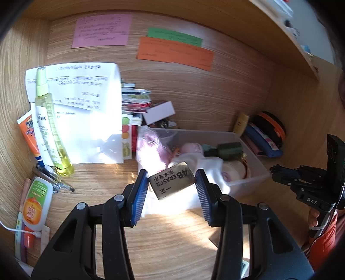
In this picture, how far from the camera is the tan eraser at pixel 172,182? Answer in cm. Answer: About 11.6 cm.
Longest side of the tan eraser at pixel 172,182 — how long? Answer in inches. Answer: That's around 1.6 in.
